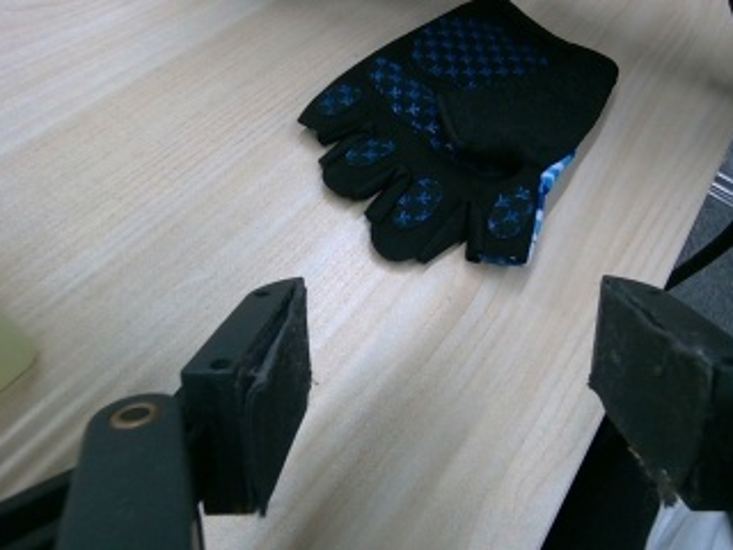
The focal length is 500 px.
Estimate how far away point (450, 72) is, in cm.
19.1
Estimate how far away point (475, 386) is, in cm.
14.0
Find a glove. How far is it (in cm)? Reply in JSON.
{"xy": [456, 120], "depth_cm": 17.1}
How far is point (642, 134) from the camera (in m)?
0.21
